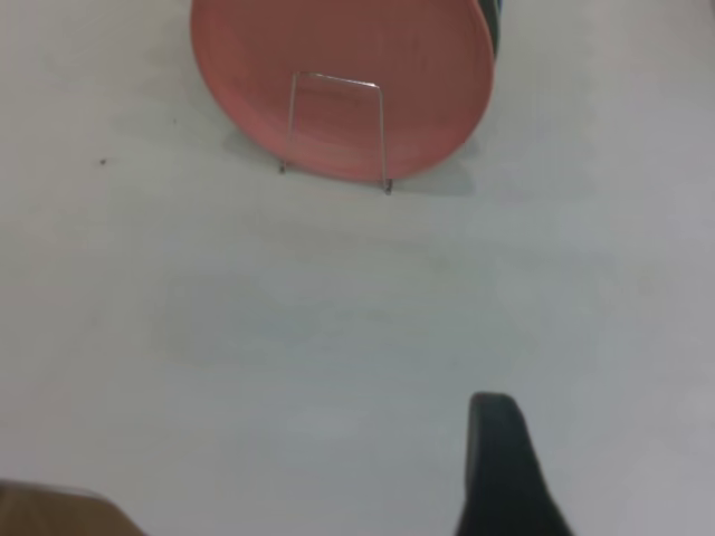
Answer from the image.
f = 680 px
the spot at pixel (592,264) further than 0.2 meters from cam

Yes

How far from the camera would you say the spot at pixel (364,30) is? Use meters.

0.470

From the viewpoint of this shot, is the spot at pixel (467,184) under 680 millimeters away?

Yes

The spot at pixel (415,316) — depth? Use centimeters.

47.5

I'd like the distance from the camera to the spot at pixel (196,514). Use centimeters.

40.3

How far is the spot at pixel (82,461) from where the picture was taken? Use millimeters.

417

